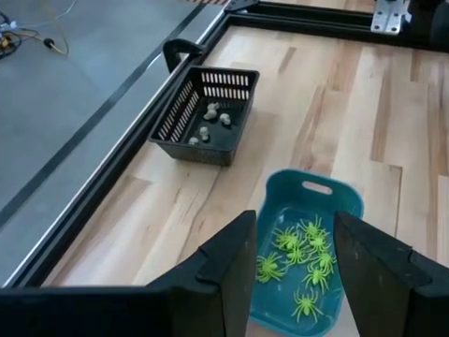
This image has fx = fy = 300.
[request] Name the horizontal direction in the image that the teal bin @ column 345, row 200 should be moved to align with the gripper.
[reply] left
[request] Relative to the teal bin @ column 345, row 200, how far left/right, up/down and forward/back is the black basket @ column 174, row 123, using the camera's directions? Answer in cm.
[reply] left by 21.3 cm, then up by 9.9 cm, then forward by 10.0 cm
